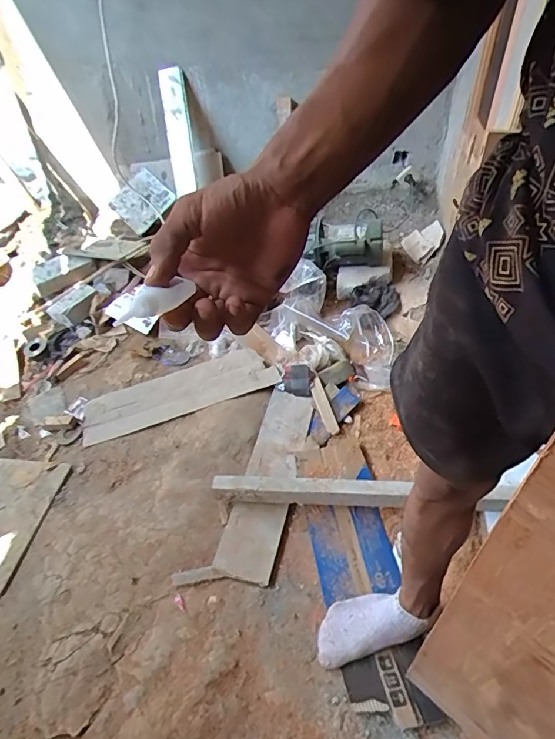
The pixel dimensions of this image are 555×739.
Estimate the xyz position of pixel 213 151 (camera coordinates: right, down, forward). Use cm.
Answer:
(-25.8, -87.3, 187.4)

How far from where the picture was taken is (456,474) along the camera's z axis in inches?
23.98

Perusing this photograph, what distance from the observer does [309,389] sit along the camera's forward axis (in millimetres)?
1323

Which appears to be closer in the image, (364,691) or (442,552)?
(442,552)

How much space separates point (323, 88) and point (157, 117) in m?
1.783

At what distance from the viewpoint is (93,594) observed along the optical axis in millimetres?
952

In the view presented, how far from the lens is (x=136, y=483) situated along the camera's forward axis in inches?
46.22

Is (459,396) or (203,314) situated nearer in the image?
(203,314)

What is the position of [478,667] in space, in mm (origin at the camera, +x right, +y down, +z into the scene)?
(201, 299, 468)

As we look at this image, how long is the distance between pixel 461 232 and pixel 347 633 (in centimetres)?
76.8

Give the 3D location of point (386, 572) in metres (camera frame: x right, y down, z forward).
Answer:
(0.234, 0.435, 1.003)

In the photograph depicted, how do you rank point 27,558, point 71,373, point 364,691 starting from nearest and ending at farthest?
point 364,691 → point 27,558 → point 71,373

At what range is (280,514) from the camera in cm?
109.2

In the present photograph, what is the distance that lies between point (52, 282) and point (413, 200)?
1.434m

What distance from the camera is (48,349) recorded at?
1.567 m

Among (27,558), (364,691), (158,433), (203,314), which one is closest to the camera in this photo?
(203,314)

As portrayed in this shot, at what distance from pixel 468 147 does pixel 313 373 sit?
2.797 ft

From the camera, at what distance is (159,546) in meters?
1.019

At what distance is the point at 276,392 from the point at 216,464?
0.282 meters

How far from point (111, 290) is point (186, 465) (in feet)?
2.813

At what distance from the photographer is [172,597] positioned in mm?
940

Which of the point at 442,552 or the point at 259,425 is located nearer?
the point at 442,552

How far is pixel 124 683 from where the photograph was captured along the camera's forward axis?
2.713 feet
